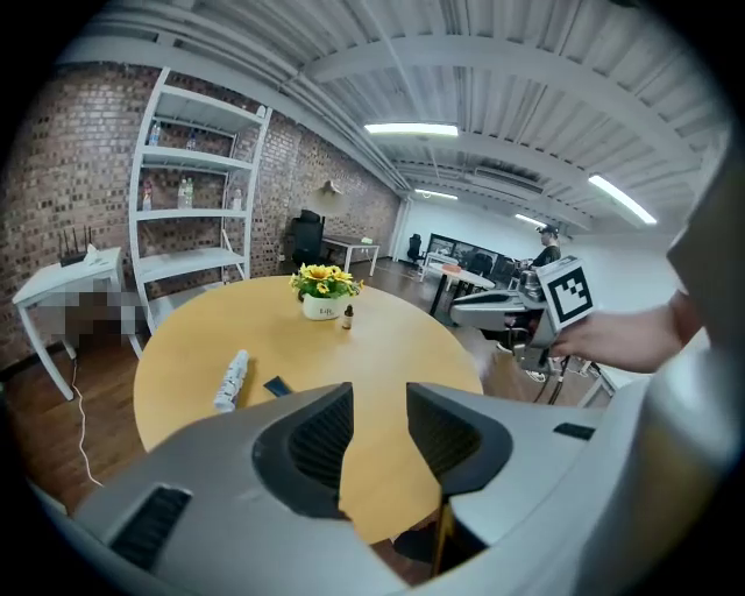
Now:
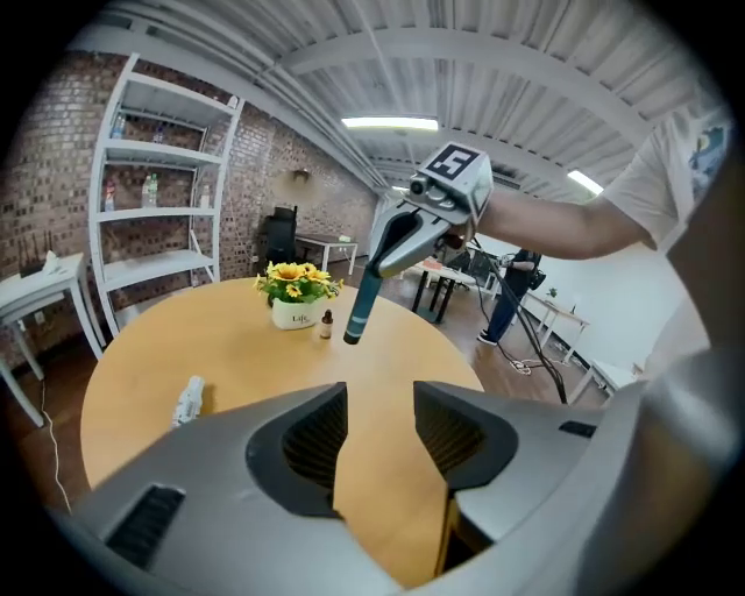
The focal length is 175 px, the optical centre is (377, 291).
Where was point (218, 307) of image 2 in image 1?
[255, 300]
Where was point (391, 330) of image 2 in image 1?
[405, 328]
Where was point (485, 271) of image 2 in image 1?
[508, 276]
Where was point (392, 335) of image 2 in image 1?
[404, 331]
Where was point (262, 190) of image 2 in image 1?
[289, 193]
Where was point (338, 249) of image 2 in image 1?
[360, 251]
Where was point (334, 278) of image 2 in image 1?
[355, 279]
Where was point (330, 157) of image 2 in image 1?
[354, 162]
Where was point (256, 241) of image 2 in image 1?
[283, 241]
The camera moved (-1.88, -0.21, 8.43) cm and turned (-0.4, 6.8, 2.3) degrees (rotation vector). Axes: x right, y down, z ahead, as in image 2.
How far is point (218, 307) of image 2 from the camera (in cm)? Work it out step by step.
Same point in image 1: (255, 300)
Lens distortion: too large to triangulate
Depth by eye: about 43.7 cm
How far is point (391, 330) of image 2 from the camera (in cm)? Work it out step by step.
Same point in image 1: (405, 328)
Lens distortion: small
Without the rotation = (405, 328) rotated by (0.4, -6.8, -2.3) degrees = (385, 326)
Shift in x = 385 - 391 = -6 px, too small to triangulate
Depth by eye: about 58.4 cm
